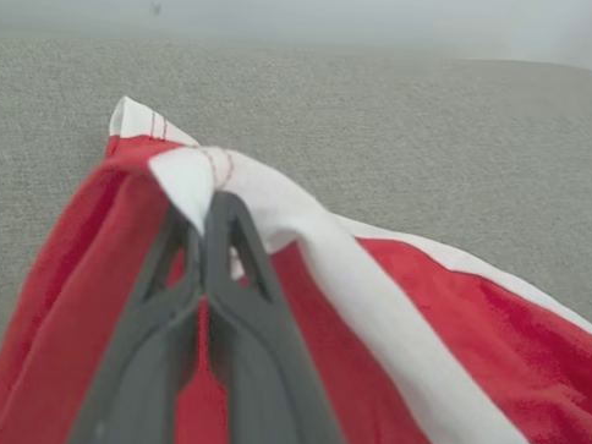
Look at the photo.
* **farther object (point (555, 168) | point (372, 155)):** Point (555, 168)
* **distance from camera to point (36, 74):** 268 millimetres
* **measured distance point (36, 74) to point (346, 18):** 385 millimetres
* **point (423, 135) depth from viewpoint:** 384 millimetres
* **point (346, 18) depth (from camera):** 585 millimetres
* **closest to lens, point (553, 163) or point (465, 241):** Point (465, 241)
